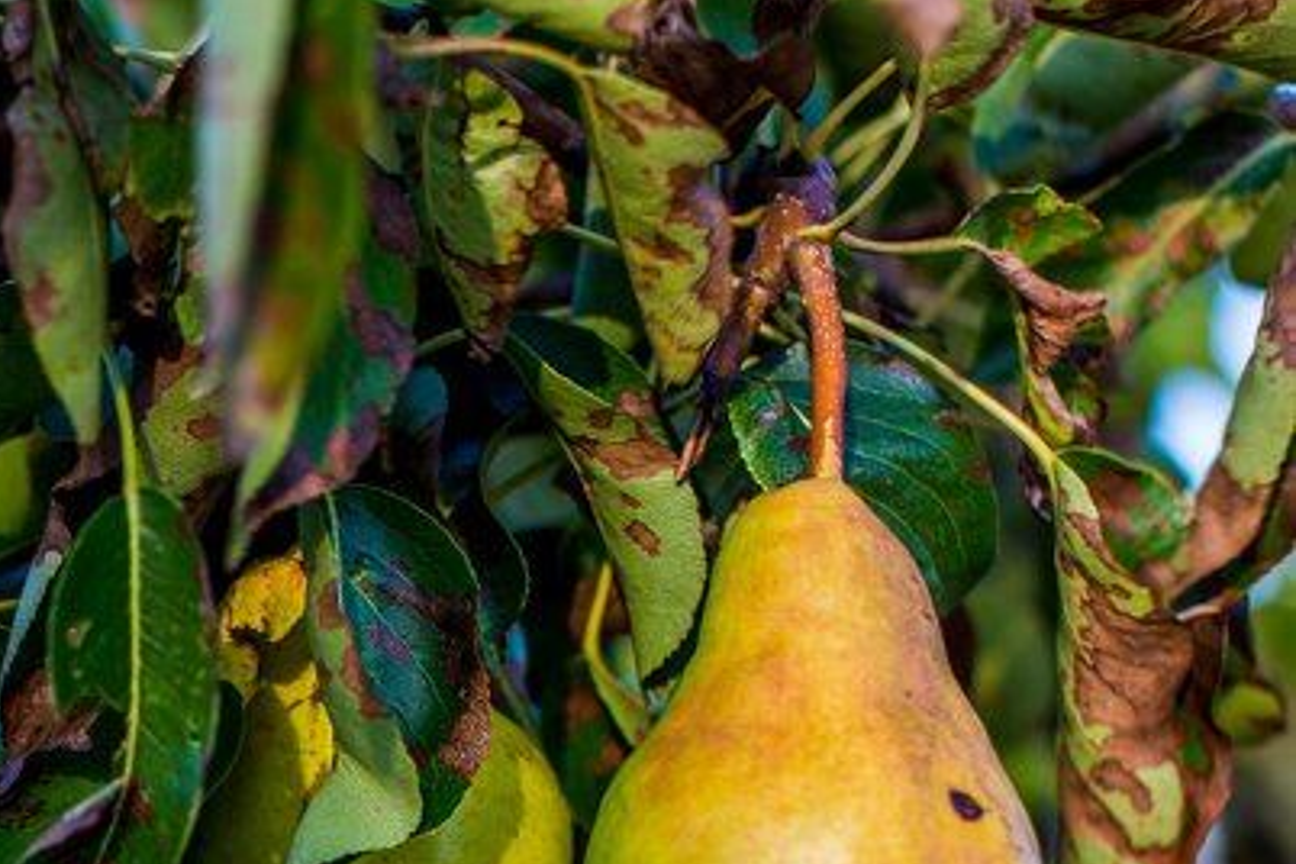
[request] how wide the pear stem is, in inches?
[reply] 0.2
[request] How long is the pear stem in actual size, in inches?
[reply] 1.3
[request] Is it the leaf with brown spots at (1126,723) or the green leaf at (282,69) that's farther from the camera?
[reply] leaf with brown spots
